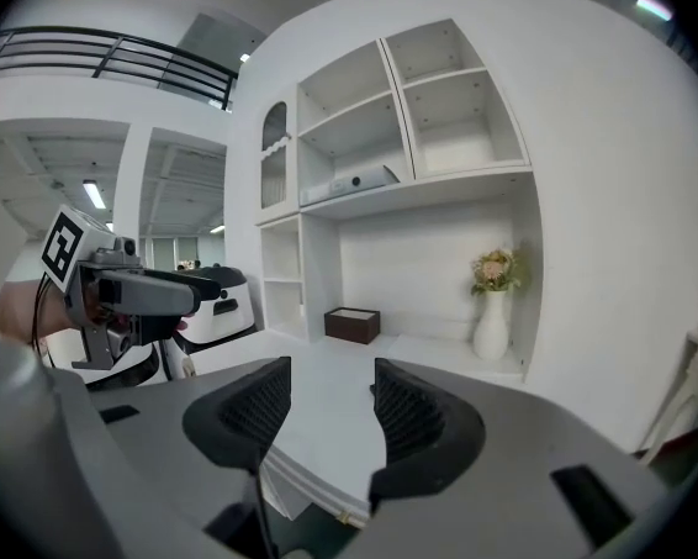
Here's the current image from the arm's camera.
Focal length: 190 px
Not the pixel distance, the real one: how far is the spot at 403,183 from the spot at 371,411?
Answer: 54.8cm
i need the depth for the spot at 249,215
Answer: 123.4cm
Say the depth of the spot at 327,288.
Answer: 78.9cm
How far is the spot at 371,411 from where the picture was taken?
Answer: 36.1cm
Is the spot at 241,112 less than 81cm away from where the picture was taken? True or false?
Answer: false
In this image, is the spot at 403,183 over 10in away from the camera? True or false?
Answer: true
